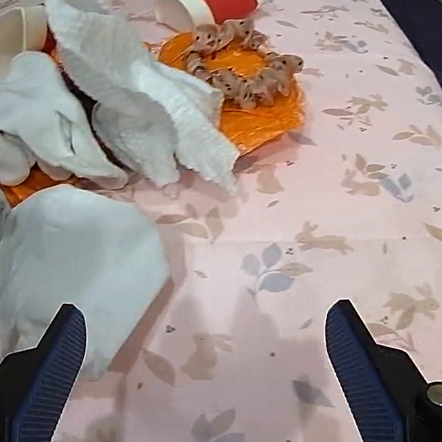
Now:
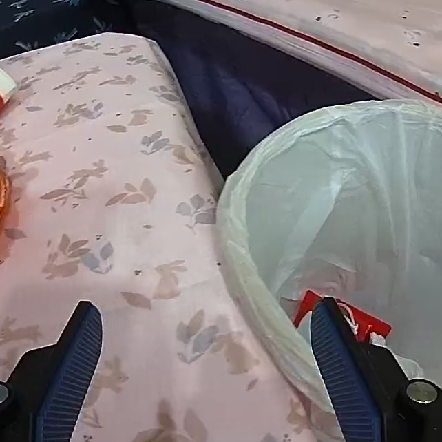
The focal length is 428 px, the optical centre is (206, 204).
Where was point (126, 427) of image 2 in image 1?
[438, 353]
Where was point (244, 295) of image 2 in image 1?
out of view
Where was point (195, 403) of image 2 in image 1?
out of view
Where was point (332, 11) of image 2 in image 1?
out of view
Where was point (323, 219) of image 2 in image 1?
out of view
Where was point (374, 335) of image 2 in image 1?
out of view
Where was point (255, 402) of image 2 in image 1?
out of view
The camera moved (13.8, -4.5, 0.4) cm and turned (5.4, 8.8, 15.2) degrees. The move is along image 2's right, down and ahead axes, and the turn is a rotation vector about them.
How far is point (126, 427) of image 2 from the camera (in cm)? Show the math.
In image 1: (438, 353)
Lens distortion: too large to triangulate
Depth by eye ≈ 17.9 cm
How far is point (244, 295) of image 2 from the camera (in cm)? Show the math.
In image 1: out of view, so can't triangulate
Depth by eye ≈ 20.8 cm
